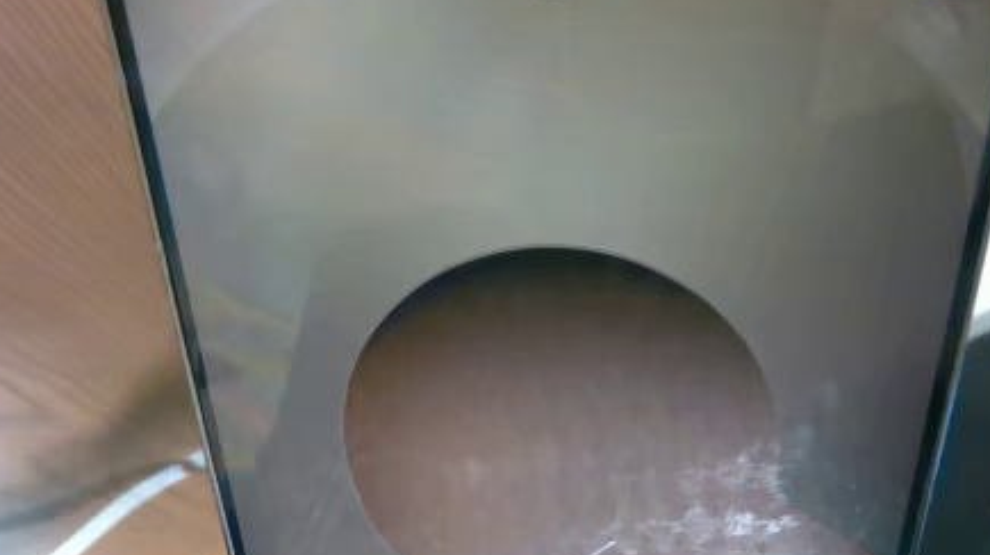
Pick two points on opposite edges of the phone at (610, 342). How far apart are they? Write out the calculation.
Real size ≈ 8.0 cm
Endpoints: (185, 342), (959, 342)
Apparent size = 959 - 185 = 774 px
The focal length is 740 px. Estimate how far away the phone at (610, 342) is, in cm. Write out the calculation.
Depth = focal length × real size / apparent size = 740 × 8.0 / 774 = 7.6 cm
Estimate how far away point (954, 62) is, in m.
0.064
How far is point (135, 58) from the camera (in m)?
0.068
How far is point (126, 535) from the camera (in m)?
0.722
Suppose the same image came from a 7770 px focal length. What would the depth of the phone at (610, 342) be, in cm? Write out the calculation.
Depth = focal length × real size / apparent size = 7770 × 8.0 / 774 = 80.3 cm
